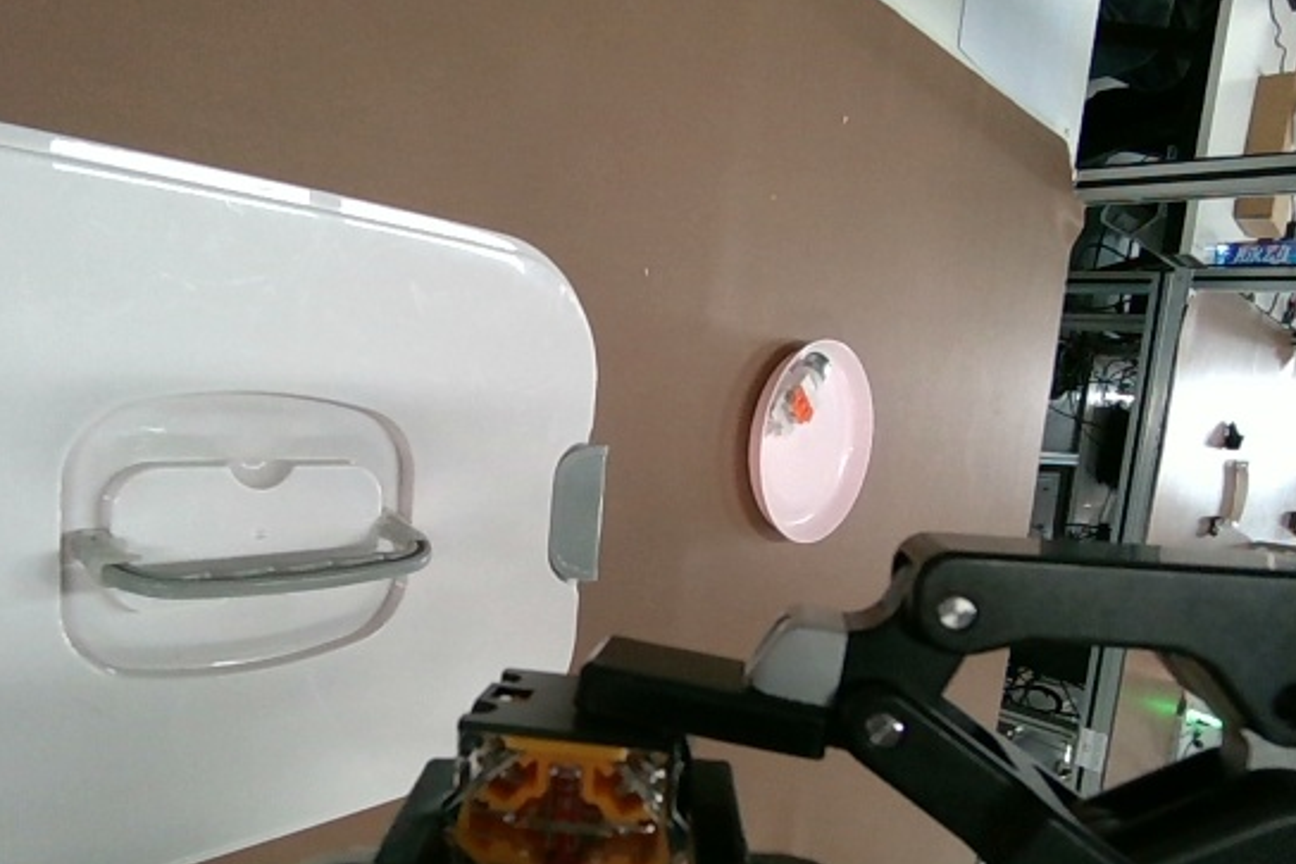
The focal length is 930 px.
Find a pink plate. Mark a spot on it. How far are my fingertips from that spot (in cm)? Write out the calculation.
Where the fingertips would meet: pixel (573, 844), depth ≈ 16.4 cm
Pink plate: pixel (811, 427), depth ≈ 82.8 cm
Forward = object depth - fingertip depth = 82.8 - 16.4 = 66.4 cm
Right of the fingertips ≈ 17.1 cm
Down from the fingertips ≈ -12.4 cm
Straight-line distance = √(forward² + right² + down²) = √(66.4² + 17.1² + (-12.4)²) = 69.7 cm
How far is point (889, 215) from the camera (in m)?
0.91
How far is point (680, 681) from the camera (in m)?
0.15
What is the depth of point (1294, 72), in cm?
227.4
